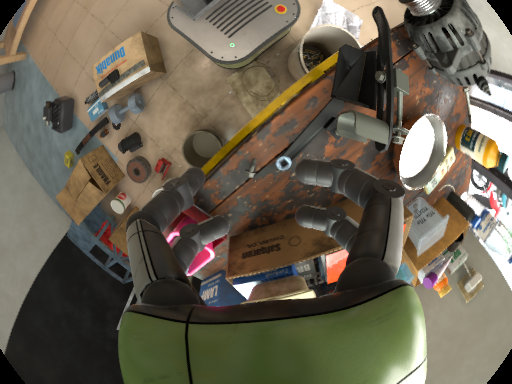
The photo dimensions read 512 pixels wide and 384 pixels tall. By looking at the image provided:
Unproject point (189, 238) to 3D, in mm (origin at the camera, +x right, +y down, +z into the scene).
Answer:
(-45, 31, 113)

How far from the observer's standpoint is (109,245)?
4.523ft

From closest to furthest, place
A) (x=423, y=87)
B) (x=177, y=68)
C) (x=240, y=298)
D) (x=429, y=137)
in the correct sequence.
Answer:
(x=423, y=87) < (x=429, y=137) < (x=240, y=298) < (x=177, y=68)

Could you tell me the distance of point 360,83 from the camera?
0.640ft

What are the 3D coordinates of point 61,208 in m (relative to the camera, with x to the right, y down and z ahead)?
(-2.284, 0.194, 1.226)

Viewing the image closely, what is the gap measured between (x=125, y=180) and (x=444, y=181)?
5.510ft

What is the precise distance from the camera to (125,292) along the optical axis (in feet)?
4.732

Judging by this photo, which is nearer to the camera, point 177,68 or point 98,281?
point 177,68

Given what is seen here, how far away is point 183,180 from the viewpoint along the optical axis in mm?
103

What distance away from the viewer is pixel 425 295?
33.6 cm

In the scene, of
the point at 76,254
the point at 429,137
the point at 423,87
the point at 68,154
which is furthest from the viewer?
the point at 76,254

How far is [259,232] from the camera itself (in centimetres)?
32.9

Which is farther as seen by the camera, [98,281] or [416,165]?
[98,281]

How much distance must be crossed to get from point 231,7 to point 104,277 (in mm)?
2463

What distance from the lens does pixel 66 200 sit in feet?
2.662

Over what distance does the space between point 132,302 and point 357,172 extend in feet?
7.677

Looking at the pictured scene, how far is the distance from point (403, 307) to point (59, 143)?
1985mm

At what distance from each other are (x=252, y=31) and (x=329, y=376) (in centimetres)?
80.5

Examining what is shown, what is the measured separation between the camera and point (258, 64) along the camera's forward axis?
76.1 centimetres

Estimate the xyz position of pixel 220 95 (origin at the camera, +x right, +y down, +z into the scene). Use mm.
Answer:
(-188, -512, 854)

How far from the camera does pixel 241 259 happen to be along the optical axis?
290mm

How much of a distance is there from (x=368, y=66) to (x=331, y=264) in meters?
0.307

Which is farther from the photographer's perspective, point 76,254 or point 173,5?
point 76,254
